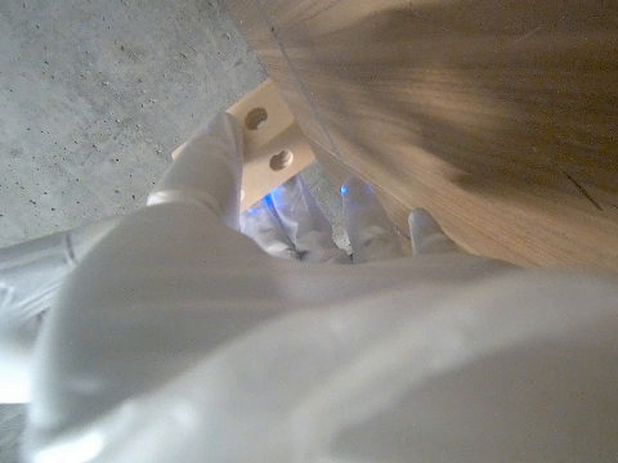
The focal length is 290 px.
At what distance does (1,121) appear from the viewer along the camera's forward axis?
51.5 cm

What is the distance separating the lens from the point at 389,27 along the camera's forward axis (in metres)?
0.17

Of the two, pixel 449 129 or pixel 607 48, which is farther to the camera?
pixel 449 129

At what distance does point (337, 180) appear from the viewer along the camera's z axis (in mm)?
635

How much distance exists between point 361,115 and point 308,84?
133 millimetres

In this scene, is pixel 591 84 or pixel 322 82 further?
pixel 322 82

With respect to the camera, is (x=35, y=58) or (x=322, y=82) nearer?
(x=322, y=82)

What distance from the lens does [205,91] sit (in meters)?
0.59

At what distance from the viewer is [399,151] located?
26.6 cm

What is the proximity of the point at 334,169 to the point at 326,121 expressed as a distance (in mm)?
185

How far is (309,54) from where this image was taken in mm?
319

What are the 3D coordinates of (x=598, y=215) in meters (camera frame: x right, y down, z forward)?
(0.129, -0.007, 0.121)

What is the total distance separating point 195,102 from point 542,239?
0.61 meters

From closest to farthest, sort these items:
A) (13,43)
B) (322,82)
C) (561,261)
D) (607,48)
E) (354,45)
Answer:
(607,48) → (561,261) → (354,45) → (322,82) → (13,43)

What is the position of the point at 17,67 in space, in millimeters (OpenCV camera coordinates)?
(-469, -243, 494)

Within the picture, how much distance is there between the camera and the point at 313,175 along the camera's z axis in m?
0.76

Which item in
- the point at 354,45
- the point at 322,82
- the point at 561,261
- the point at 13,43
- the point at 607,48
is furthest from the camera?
the point at 13,43

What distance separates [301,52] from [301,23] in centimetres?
4.8

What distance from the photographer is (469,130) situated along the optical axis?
163 millimetres

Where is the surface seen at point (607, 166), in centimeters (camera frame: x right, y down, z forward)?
(11.6, -2.3, 10.6)

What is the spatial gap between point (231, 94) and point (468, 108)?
1.809 ft

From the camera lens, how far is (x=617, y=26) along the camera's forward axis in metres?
0.08

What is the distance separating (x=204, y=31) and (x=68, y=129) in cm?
29.6
